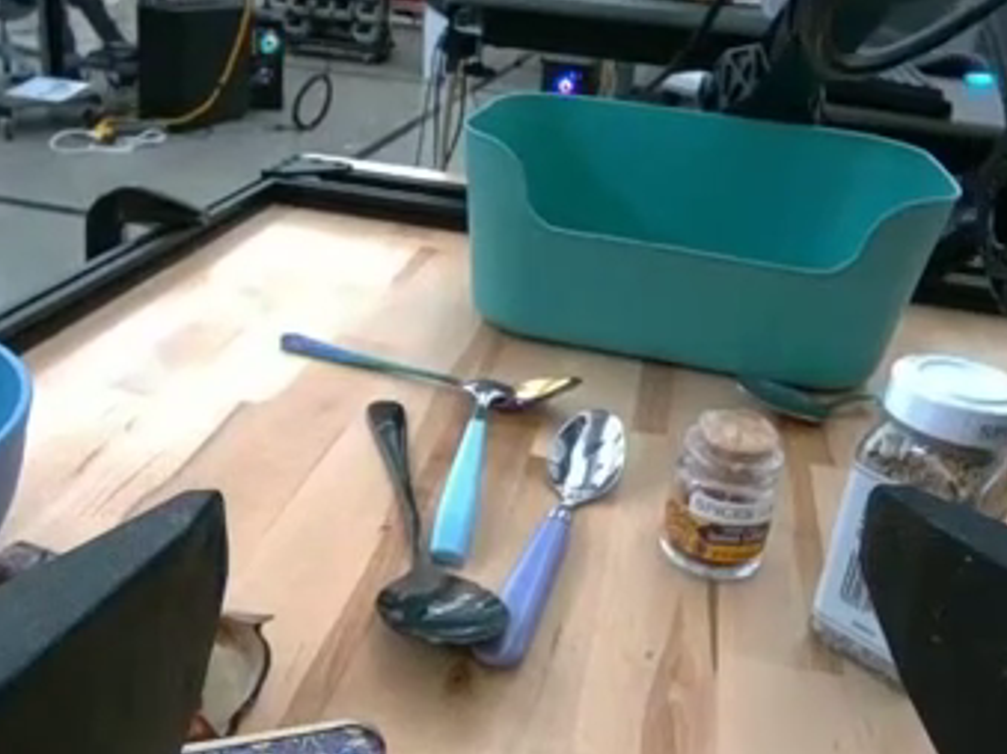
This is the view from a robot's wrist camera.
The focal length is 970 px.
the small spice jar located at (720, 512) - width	0.04 m
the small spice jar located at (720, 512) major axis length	0.06 m
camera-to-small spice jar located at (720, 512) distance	0.36 m
